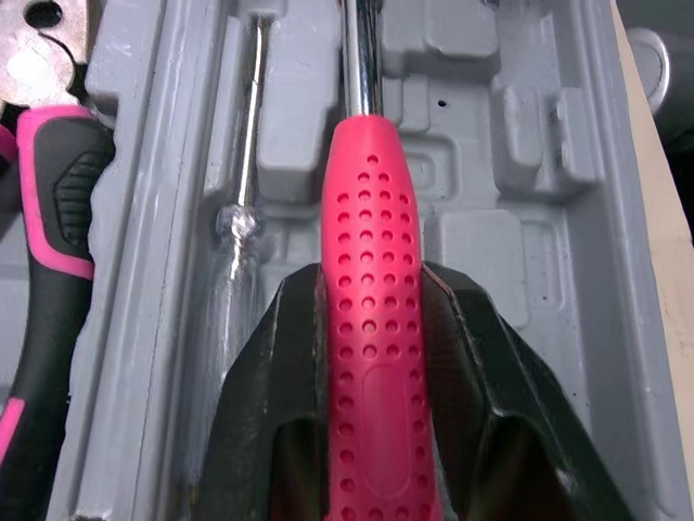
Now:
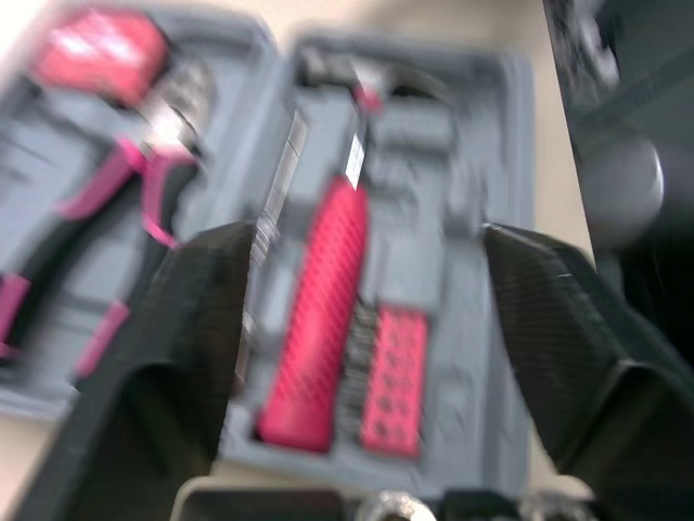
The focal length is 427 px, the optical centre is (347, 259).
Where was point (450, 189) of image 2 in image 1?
[503, 120]
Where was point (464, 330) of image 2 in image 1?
[550, 336]
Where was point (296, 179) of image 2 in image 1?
[268, 129]
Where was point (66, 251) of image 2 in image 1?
out of view
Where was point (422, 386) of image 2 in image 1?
hidden
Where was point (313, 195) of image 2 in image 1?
[303, 155]
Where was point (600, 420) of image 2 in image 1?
on the gripper
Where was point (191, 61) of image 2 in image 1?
out of view
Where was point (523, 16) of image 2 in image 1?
out of view
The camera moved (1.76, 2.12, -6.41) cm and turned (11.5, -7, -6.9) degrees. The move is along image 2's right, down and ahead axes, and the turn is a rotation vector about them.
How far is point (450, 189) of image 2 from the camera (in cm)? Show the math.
Same point in image 1: (503, 120)
Lens distortion: small
Without the rotation = (503, 120) rotated by (-11.5, 7, 6.9) degrees = (568, 228)
Parallax in x = 568 − 450 = 118 px
Pixels from centre = 568 − 347 = 221 px
Depth = (focal length × move right − pixels from centre × move ahead) / parallax = (427 × 1.76 − 221 × (-6.41)) / 118 = (751.52 − (-1416.61)) / 118 = 2168.13 / 118 = 18.4 cm
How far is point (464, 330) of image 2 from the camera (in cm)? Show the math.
Same point in image 1: (550, 336)
Lens distortion: small
Without the rotation = (550, 336) rotated by (-11.5, 7, 6.9) degrees = (617, 470)
Parallax in x = 617 − 464 = 153 px
Pixels from centre = 617 − 347 = 270 px
Depth = (focal length × move right − pixels from centre × move ahead) / parallax = (427 × 1.76 − 270 × (-6.41)) / 153 = (751.52 − (-1730.7)) / 153 = 2482.22 / 153 = 16.2 cm
